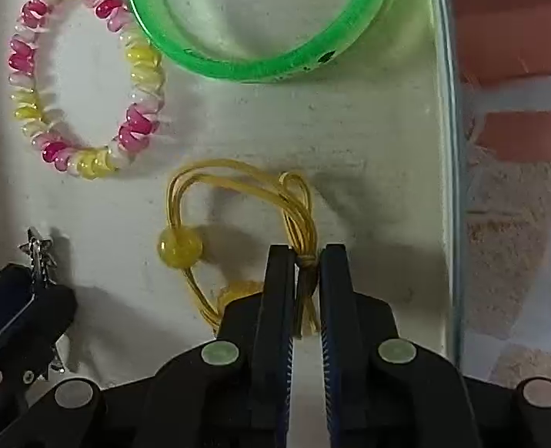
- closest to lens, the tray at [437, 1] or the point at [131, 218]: The tray at [437, 1].
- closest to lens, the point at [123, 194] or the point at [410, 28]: The point at [410, 28].
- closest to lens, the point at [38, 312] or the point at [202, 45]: The point at [202, 45].
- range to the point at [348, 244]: 0.132 m.
